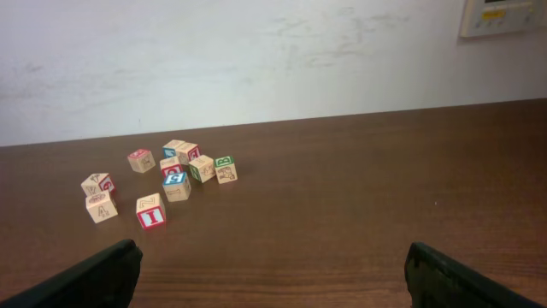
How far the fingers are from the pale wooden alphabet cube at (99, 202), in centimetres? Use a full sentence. The straight-line distance between the gripper tips and the pale wooden alphabet cube at (99, 202) is 37.3 centimetres.
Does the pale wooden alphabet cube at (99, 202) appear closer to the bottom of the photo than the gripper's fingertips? No.
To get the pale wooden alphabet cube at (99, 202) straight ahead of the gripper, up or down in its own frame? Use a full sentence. To aim directly at the pale wooden alphabet cube at (99, 202), the end effector must shift, in its own frame, down.
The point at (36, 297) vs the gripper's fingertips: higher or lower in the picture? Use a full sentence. In the picture, the point at (36, 297) appears lower than the gripper's fingertips.
